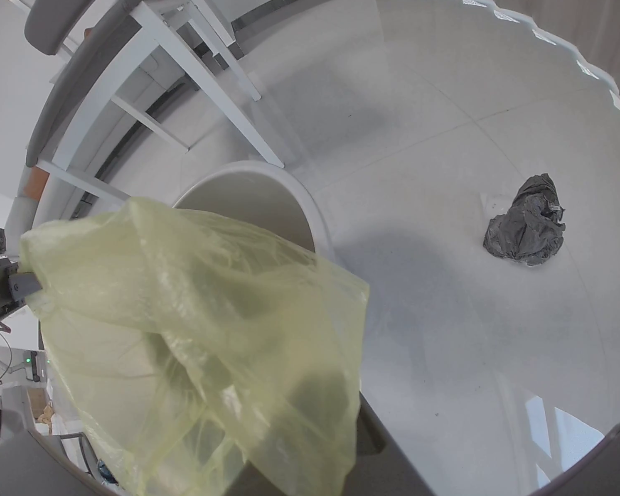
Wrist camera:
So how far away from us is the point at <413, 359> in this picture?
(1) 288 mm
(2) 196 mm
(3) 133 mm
1
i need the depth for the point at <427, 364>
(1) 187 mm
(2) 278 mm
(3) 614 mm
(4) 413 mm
2
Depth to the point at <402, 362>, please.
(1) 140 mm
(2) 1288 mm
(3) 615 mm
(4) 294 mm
4
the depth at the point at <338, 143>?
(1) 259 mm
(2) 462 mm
2
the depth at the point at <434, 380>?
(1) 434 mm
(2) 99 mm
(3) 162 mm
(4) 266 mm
4
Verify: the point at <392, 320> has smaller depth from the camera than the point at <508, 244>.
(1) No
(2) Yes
1
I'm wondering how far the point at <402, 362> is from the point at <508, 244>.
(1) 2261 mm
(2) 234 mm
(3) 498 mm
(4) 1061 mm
2
